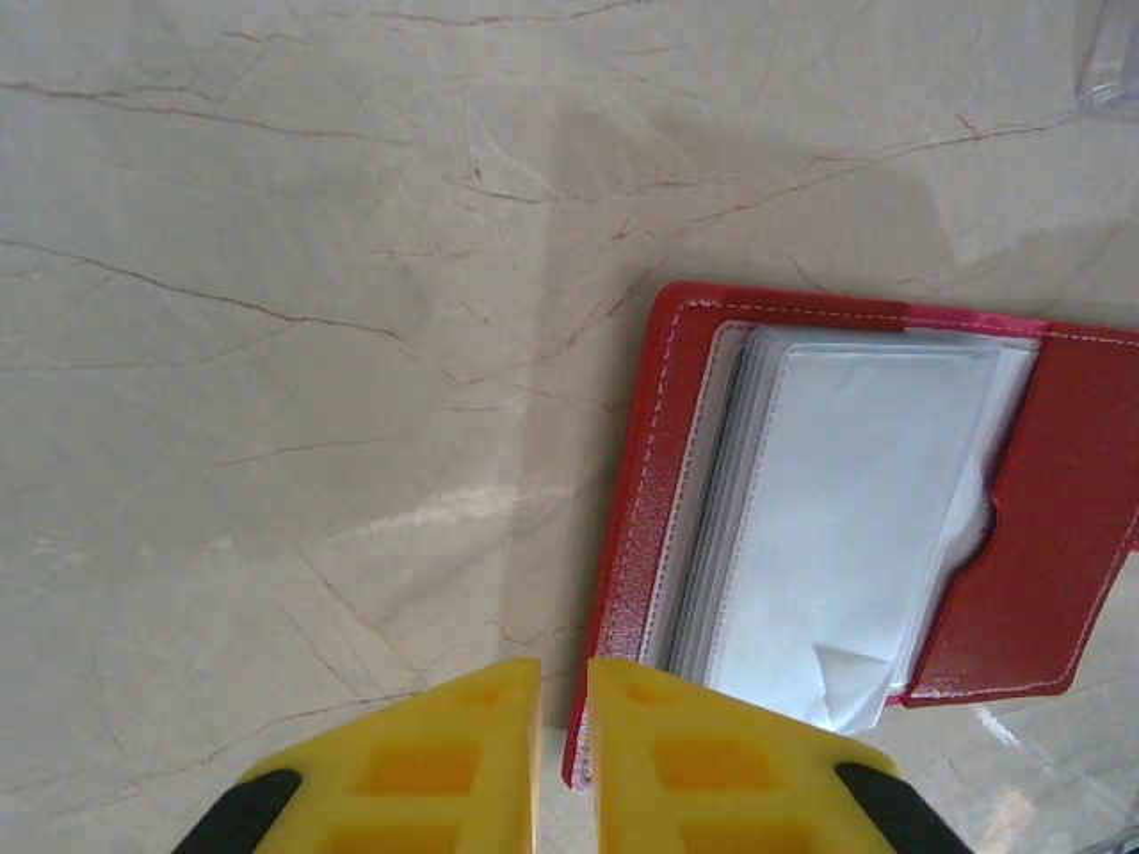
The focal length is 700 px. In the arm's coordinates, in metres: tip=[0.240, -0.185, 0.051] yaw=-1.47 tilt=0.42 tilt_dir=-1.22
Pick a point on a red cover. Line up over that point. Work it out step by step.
Red cover: at (1018, 612)
Spot straight below the gripper: (481, 563)
Offset right in the image ≈ 0.140 m
Offset up in the image ≈ -0.042 m
Image right, in the arm's axes = (cos(yaw), sin(yaw)) = (cos(-1.47), sin(-1.47)) = (0.101, -0.995)
Image up, in the arm's axes = (-sin(yaw), cos(yaw)) = (0.995, 0.101)
Move = offset right × image right + offset up × image up = 0.140 × (0.101, -0.995) + (-0.042) × (0.995, 0.101) = (-0.028, -0.144) m
Target = tip + move = (0.240, -0.185) + (-0.028, -0.144) = (0.212, -0.329) m
Length of the move = √((-0.028)² + (-0.144)²) = 0.147 m
Already lined up (within 0.02 m)? 0.147 ≥ 0.02, so no
